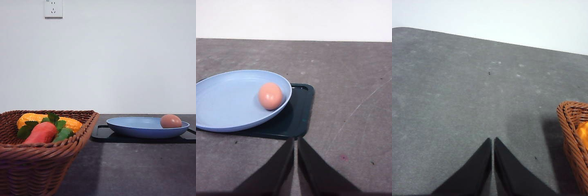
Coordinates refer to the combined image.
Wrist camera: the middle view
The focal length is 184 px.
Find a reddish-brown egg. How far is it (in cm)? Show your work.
Position in the image: (270, 96)
Edges: (258, 96), (282, 96)
Size in the image = 282 − 258 = 24 px
Physical size ≈ 4.3 cm
Depth = focal length × physical size / size in the image = 184 × 4.3 / 24 = 33.0 cm
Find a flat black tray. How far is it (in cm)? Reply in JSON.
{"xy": [297, 118], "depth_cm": 32.2}
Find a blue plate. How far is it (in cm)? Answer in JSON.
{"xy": [222, 102], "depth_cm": 36.4}
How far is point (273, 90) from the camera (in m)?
0.323
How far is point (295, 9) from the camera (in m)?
0.672
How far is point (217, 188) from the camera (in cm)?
22.3
